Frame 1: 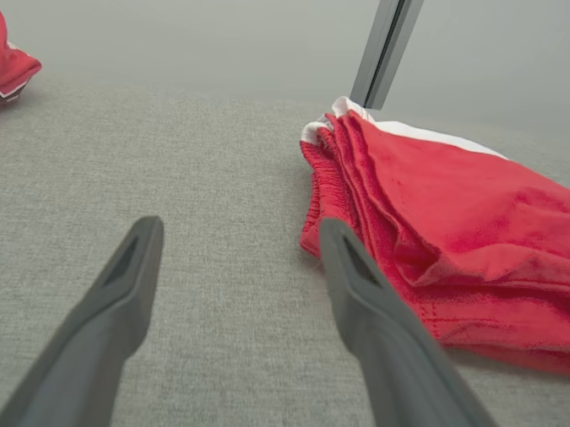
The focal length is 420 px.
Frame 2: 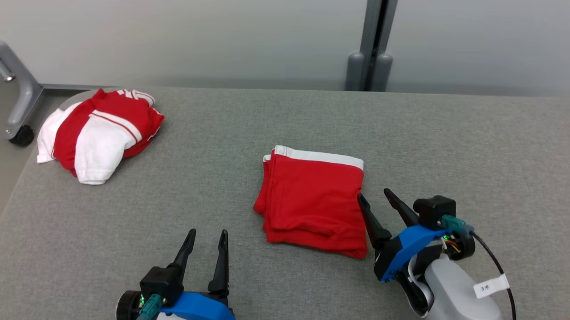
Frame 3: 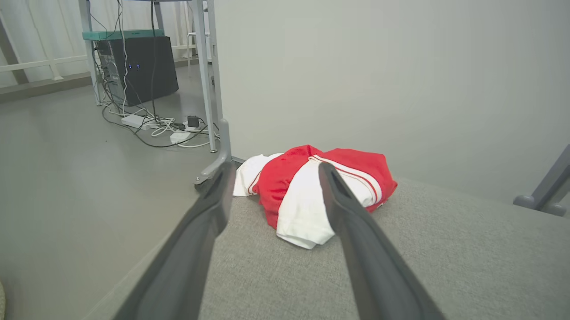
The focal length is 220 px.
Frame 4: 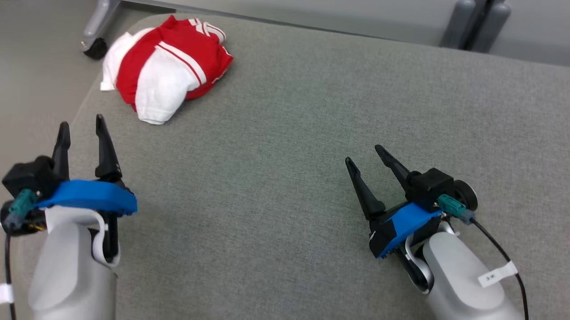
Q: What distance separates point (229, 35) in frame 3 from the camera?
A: 68.7 cm
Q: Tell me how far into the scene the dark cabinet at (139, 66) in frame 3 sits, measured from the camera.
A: 139.2 cm
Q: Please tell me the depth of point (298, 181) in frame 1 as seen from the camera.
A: 27.3 cm
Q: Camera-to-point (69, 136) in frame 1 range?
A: 26.9 cm
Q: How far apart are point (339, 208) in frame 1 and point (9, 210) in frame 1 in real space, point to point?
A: 17.1 cm
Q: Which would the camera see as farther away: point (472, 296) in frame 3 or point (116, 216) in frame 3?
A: point (116, 216) in frame 3
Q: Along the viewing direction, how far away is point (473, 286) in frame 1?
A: 17.4 cm
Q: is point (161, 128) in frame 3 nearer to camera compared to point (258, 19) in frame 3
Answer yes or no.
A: no
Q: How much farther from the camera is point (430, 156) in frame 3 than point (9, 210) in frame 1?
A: 39.2 cm
